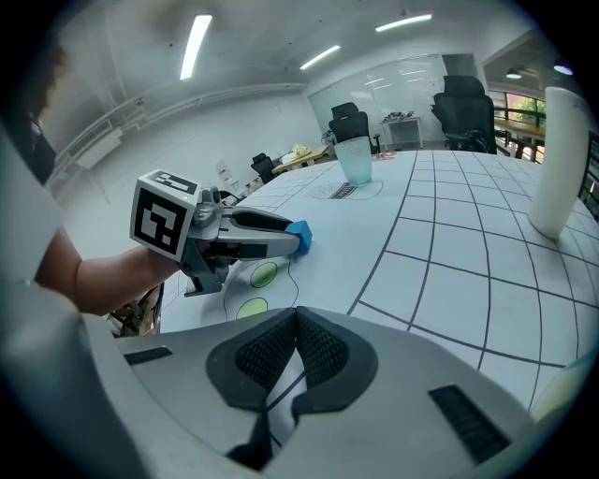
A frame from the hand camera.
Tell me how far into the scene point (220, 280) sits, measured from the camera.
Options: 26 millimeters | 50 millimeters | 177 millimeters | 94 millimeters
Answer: 177 millimeters
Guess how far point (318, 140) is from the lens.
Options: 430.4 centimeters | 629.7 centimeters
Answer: 430.4 centimeters
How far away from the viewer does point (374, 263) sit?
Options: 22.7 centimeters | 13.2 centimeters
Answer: 13.2 centimeters
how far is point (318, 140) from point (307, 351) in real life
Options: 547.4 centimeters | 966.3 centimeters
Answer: 547.4 centimeters
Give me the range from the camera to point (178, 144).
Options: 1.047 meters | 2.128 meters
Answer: 2.128 meters
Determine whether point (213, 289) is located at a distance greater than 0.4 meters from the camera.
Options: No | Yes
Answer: No
